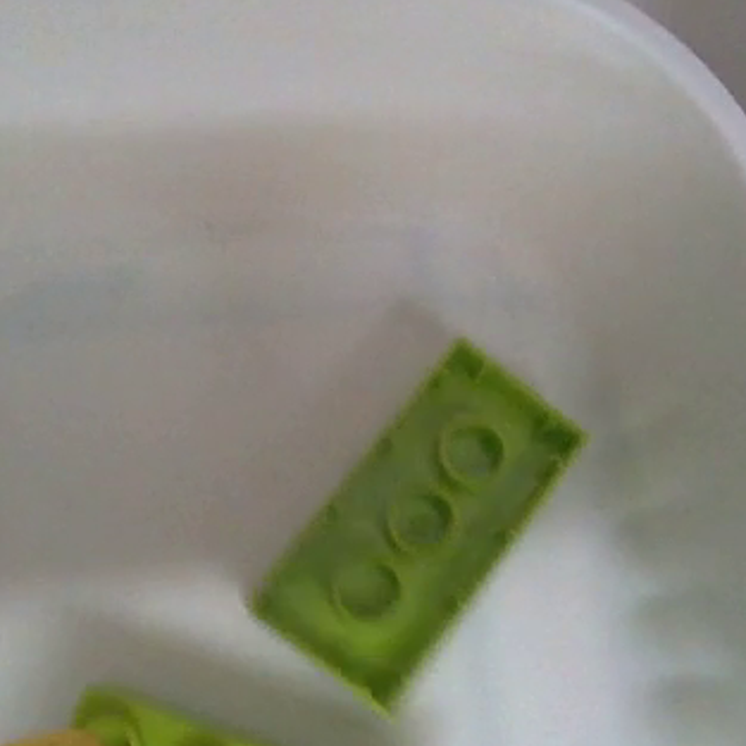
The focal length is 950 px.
Q1. For a robot that picked up the white container at [72, 249], which way would it carry it to reach the green brick at [384, 570], left or right in the frame?
A1. right

Q2. Based on the photo, is the green brick at [384, 570] too wide to grip with fingers that open to 4.8 cm?
A2. no

Q3. From the white container at [72, 249], which vertical direction in the image leads to the green brick at [384, 570]? Say up or down.
A3. down

